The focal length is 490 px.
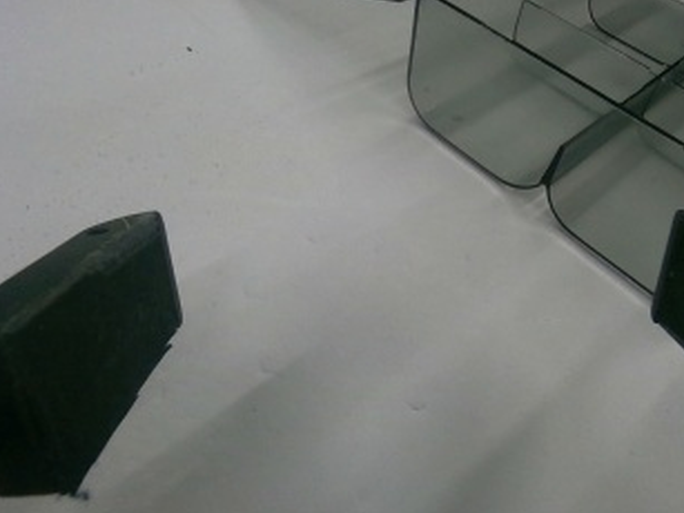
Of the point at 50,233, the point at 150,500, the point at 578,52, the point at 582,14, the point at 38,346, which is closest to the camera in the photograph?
the point at 38,346

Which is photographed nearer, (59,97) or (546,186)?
(546,186)

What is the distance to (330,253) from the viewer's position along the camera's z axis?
13.8 cm

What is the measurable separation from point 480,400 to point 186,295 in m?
0.079

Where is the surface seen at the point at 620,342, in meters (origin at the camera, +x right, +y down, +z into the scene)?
(0.076, 0.024, 0.125)

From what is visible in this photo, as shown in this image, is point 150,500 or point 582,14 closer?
point 150,500

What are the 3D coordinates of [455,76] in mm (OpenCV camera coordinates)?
(35, -55, 146)

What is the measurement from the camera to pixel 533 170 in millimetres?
145

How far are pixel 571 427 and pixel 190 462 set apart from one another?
0.287 feet

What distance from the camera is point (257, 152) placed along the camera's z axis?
160mm

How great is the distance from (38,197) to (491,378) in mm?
134

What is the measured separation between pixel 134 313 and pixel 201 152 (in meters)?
0.100

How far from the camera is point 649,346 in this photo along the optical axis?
12.5cm

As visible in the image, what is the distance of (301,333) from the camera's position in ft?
0.406

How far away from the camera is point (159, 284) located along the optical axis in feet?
0.240

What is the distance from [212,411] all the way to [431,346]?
54mm

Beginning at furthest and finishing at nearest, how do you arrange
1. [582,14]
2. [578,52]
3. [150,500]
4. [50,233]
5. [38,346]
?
[582,14]
[578,52]
[50,233]
[150,500]
[38,346]

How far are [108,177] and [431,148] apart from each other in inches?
4.02

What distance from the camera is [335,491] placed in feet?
0.337

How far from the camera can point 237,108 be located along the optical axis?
0.173 meters

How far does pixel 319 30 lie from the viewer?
0.673 ft

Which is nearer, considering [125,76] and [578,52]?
[125,76]

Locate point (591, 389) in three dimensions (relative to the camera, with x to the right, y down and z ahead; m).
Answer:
(0.064, 0.034, 0.117)
